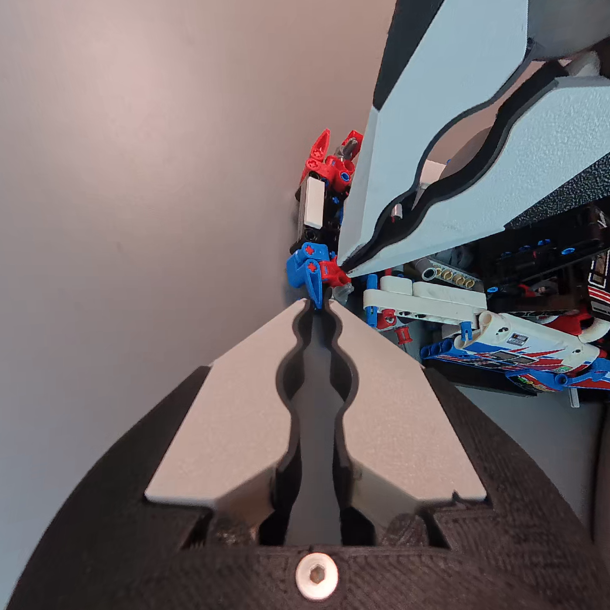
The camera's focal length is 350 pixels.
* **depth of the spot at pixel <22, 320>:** 4.8 inches
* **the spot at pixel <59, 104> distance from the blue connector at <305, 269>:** 4.6 inches
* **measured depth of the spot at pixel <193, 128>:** 7.1 inches
